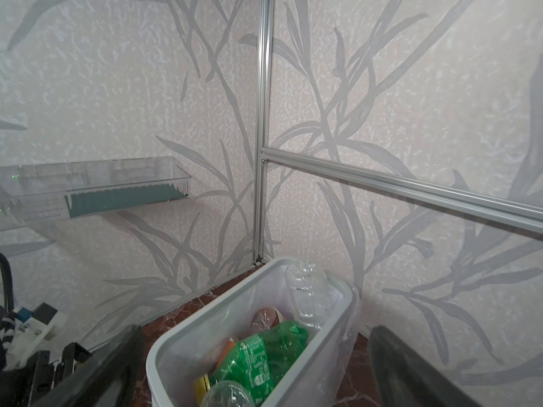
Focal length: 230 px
[INFO] the bottles near (263, 355) depth estimate (m): 0.30
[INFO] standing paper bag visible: False
